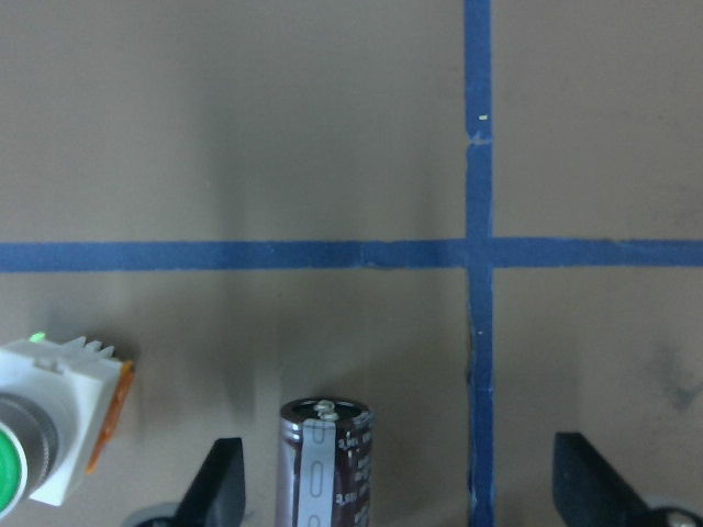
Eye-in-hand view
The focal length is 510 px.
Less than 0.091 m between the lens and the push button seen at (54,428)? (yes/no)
no

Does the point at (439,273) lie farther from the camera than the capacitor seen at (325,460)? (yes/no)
yes

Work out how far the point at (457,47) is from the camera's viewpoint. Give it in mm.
180 mm

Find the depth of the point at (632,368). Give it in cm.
18.9 cm

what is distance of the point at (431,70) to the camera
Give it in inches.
7.1 in

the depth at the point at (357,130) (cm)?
17.7 cm

